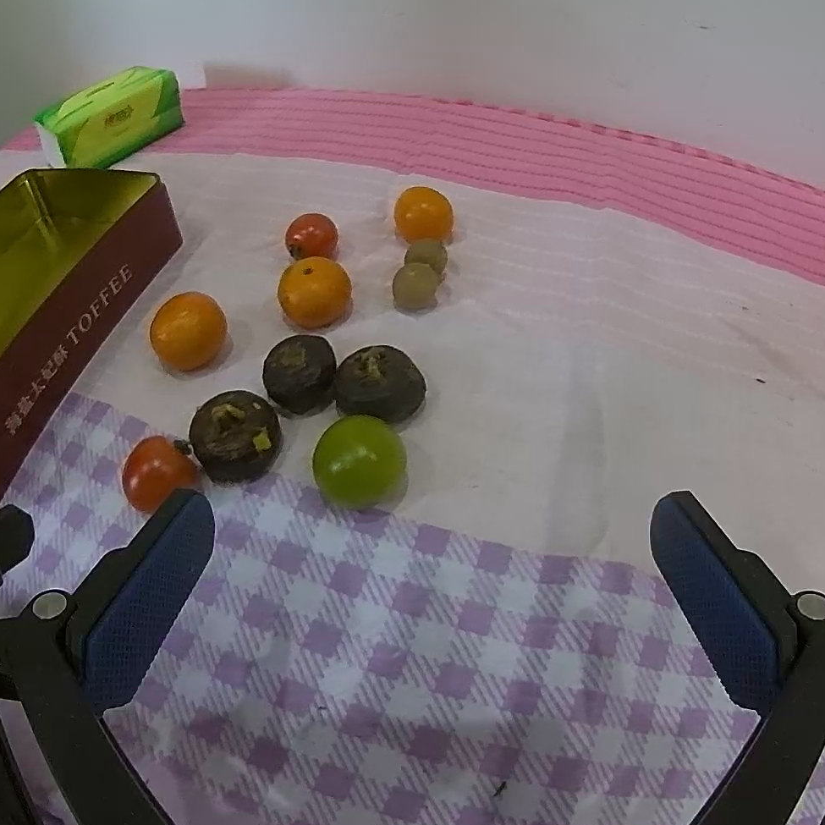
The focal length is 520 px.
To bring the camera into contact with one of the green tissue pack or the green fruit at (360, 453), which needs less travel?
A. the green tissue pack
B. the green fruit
B. the green fruit
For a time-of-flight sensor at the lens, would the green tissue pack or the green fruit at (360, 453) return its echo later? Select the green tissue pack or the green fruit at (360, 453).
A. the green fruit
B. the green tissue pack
B. the green tissue pack
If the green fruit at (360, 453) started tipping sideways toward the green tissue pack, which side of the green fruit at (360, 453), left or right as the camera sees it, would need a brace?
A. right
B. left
B. left
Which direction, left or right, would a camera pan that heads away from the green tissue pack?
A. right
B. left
A. right
